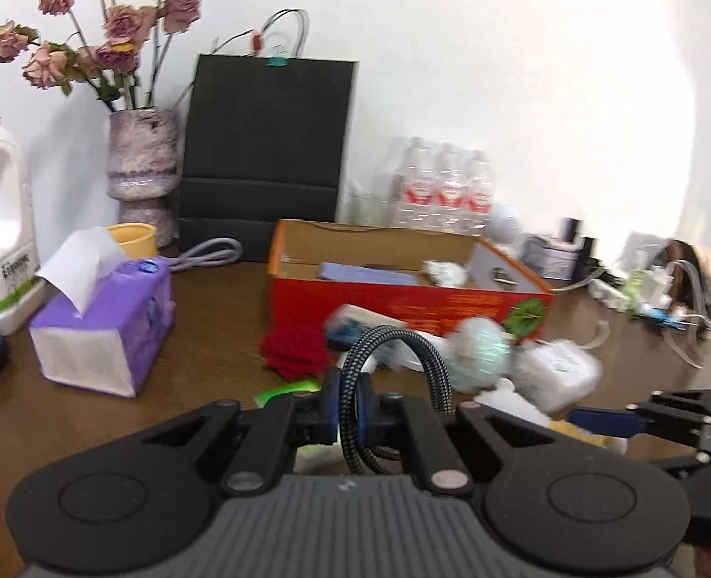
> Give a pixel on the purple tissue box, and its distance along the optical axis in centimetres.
102,334, 20.7 cm
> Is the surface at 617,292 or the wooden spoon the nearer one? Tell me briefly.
I'd need a view that shows the wooden spoon, and this one doesn't.
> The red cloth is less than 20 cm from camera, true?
no
